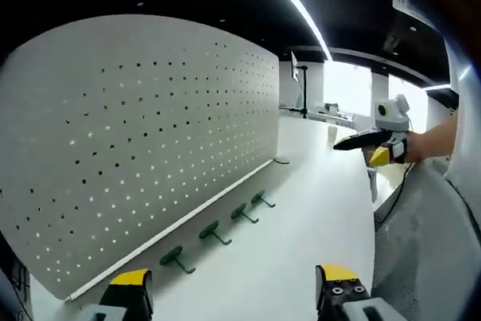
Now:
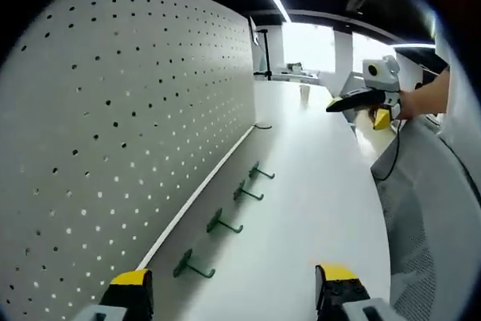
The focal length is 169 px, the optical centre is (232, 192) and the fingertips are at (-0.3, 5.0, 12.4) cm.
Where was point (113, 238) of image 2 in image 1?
[108, 226]
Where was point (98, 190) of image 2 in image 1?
[106, 187]
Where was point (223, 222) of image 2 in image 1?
[216, 234]
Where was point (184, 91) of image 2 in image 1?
[205, 118]
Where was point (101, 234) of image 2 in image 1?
[100, 220]
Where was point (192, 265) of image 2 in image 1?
[179, 261]
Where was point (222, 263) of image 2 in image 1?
[204, 265]
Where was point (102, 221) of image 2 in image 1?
[104, 211]
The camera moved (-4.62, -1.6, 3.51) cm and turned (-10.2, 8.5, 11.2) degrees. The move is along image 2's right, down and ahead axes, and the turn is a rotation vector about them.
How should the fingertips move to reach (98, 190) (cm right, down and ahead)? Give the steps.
Same point in image 1: (106, 187)
Lens distortion: too large to triangulate
Depth by eye ≈ 13.0 cm
Right of the camera ≈ -13.5 cm
Down from the camera ≈ -0.2 cm
From the fingertips = (right, down, depth) - fingertips = (-13.5, -0.2, 13.0) - (-0.3, 5.0, 12.4) = (-13.2, -5.2, 0.6) cm
Between the fingers? no
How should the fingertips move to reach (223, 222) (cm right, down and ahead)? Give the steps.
Same point in image 1: (216, 234)
Lens distortion: small
Without the rotation = (216, 234) rotated by (10.2, -8.5, -11.2) degrees = (197, 209)
Parallax in x = 197 - 223 = -26 px
Pixels from centre = 197 - 232 = -35 px
Depth = (focal length × move right - pixels from centre × move ahead) / parallax = (169 × (-4.62) - (-35) × 3.51) / (-26) = (-780.78 - (-122.85)) / (-26) = -657.93 / (-26) = 25.3 cm
Right of the camera = (x - centre x) × depth / focal length = (223 - 232) × 25.3 / 169 = -1.3 cm
Down from the camera = (y - centre y) × depth / focal length = (222 - 192) × 25.3 / 169 = 4.5 cm
From the fingertips = (right, down, depth) - fingertips = (-1.3, 4.5, 25.3) - (-0.3, 5.0, 12.4) = (-1.0, -0.5, 12.9) cm
Between the fingers? no
